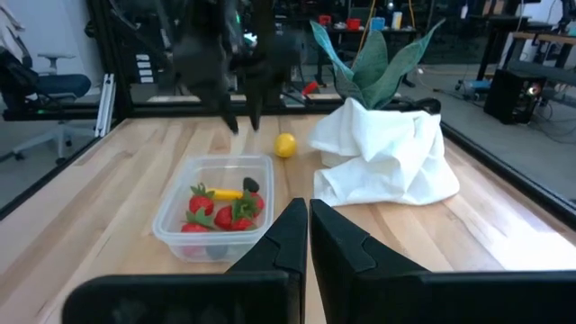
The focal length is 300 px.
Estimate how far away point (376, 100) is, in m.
0.44
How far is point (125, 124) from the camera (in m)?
0.67
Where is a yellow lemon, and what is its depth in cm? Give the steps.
Pixel: (284, 144)
Edges: (285, 133), (285, 157)
Apparent size = 157 − 133 = 24 px
Real size ≈ 4.1 cm
Distance from the camera = focal length × real size / apparent size = 300 × 4.1 / 24 = 51.2 cm
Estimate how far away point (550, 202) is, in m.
0.39
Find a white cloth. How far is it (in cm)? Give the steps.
Pixel: (381, 147)
Edges: (321, 152), (444, 151)
Apparent size = √((444 − 321)² + (152 − 151)²) = 123 px
Real size ≈ 18.0 cm
Distance from the camera = focal length × real size / apparent size = 300 × 18.0 / 123 = 43.9 cm
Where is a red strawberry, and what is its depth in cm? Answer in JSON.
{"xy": [243, 224], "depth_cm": 32.5}
